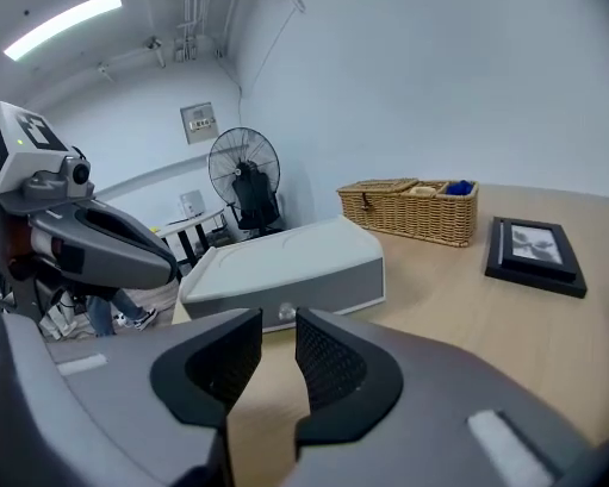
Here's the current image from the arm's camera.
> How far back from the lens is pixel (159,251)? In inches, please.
about 4.2 in
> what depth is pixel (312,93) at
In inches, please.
about 40.4 in
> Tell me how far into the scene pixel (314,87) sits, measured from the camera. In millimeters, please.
about 991 mm
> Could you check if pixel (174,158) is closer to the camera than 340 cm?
yes
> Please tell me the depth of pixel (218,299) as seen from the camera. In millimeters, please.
about 186 mm
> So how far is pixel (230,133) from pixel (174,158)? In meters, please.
about 1.194 m
